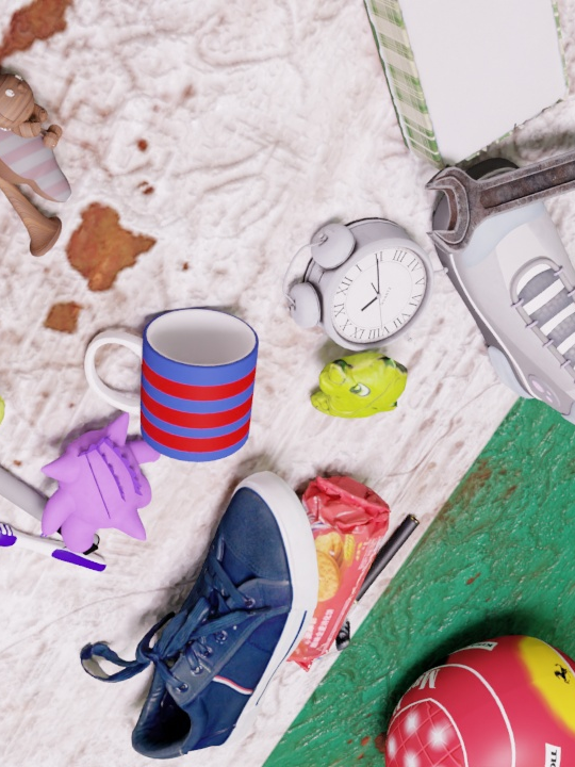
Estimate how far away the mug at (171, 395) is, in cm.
65.3
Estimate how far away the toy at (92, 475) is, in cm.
67.6
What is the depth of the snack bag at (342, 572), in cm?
82.7
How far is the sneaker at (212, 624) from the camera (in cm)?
77.6
